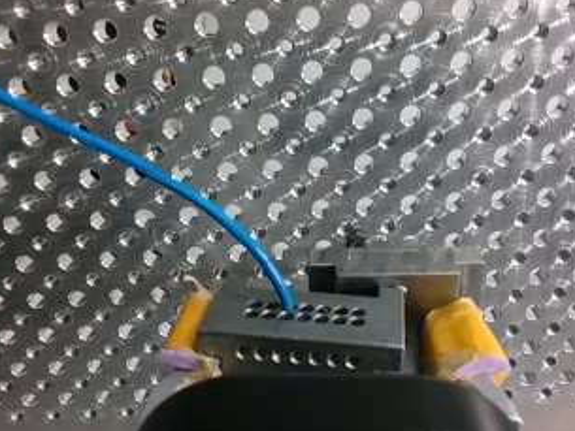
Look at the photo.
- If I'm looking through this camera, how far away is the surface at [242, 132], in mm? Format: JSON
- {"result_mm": 246}
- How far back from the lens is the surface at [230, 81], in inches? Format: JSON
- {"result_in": 9.3}
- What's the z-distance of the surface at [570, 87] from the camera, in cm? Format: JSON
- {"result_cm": 23.1}
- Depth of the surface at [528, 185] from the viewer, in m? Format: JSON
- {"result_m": 0.249}
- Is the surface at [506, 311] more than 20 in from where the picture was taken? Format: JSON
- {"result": false}
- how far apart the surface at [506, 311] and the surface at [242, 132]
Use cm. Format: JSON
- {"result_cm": 15.5}
